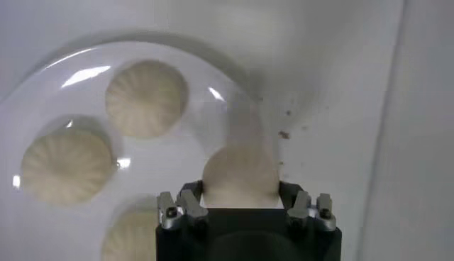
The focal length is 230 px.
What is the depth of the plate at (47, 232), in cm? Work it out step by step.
Physical size: about 18.0 cm
Edges: (45, 67), (141, 201)
Apparent size = sqrt((141 - 45)^2 + (201 - 67)^2) = 165 px
Depth = focal length * physical size / apparent size = 230 * 18.0 / 165 = 25.1 cm
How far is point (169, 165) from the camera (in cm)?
28.9
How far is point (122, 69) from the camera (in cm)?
26.2
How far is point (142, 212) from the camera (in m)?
0.28
